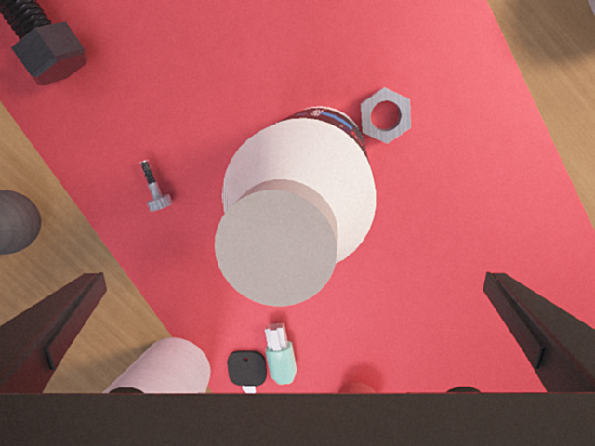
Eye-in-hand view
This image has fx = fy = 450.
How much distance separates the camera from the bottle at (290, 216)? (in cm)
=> 10.7
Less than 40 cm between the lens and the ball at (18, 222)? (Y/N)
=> Y.
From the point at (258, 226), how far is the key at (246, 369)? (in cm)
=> 22.7
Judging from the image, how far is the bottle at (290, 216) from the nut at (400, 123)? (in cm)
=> 15.5
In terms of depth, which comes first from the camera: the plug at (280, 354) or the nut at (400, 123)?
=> nut
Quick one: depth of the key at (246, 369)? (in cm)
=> 31.1
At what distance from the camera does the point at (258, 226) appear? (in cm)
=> 10.8
